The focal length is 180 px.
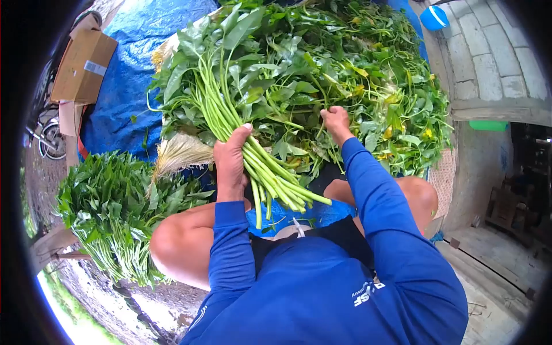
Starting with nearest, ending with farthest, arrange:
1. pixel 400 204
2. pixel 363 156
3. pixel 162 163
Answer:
pixel 400 204
pixel 363 156
pixel 162 163

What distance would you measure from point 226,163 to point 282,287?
246 millimetres

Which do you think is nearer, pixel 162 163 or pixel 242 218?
pixel 242 218

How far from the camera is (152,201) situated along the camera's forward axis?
42.8 centimetres

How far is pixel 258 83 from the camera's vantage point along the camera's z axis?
14.55 inches

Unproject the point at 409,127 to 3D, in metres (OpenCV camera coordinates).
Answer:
(0.489, -0.211, 0.600)

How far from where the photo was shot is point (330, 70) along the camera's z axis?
51.3 cm

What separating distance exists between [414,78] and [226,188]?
0.763 meters

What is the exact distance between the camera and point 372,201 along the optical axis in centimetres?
34.0

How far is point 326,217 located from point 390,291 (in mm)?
628

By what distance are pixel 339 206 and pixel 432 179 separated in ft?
2.229

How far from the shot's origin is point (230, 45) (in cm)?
29.8

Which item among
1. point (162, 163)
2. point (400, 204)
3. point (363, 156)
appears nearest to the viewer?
point (400, 204)

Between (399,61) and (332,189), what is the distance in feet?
2.082

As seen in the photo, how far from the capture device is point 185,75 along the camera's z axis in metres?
0.339

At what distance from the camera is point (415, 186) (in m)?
0.350

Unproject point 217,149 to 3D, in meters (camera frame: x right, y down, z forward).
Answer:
(-0.152, -0.058, 0.334)

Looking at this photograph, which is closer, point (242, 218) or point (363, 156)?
point (242, 218)

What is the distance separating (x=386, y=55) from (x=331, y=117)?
1.460 ft

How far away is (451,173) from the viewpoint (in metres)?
0.870

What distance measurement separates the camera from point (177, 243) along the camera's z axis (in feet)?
0.924

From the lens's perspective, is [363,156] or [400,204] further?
[363,156]

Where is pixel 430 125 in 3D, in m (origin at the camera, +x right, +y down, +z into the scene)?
(0.553, -0.212, 0.529)
